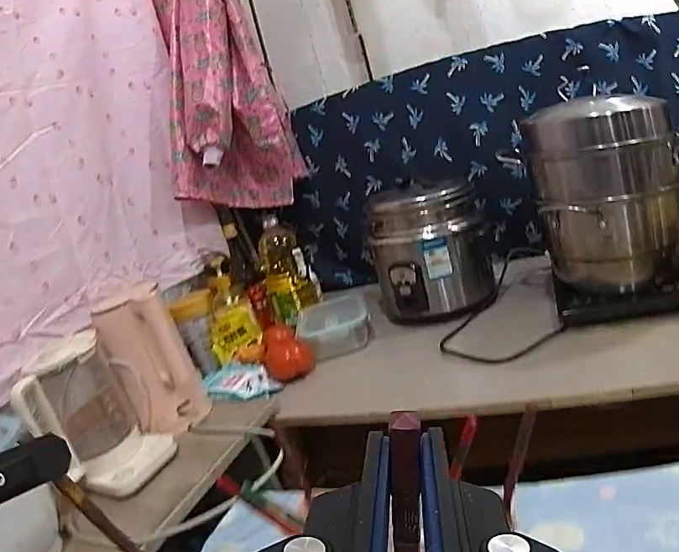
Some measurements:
**What's the camera's distance to the point at (x=654, y=279)? In inches, please.**
About 29.9 inches

**Is the point at (x=556, y=202) less than 40 inches away from where the picture was taken? Answer yes or no.**
Yes

**Looking at this photo, what's the depth of the point at (x=502, y=417)? In inches, please.**
About 30.6 inches

**The point at (x=308, y=183) nearer to the lens than the point at (x=586, y=165)? Answer yes or no.**
No

**For this image, determine the depth of the point at (x=500, y=279). In inches, please.**
About 45.0 inches

**How far back from the lens is the point at (x=514, y=215)? In inches, please.**
About 46.8 inches

